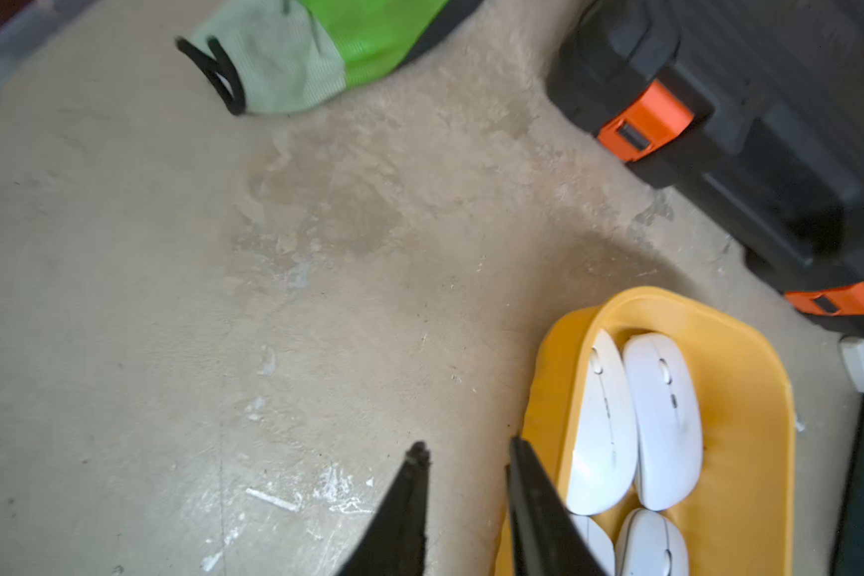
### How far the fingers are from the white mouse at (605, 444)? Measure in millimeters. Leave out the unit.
134

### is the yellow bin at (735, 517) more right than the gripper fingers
Yes

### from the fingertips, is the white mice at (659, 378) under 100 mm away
No

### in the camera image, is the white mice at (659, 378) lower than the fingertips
No

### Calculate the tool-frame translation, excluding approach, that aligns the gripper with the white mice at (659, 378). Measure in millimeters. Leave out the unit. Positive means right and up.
[124, -74]

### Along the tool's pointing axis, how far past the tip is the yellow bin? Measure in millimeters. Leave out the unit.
63

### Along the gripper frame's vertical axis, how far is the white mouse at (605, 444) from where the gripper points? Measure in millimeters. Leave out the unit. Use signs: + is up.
-85

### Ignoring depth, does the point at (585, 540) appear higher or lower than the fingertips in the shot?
Lower

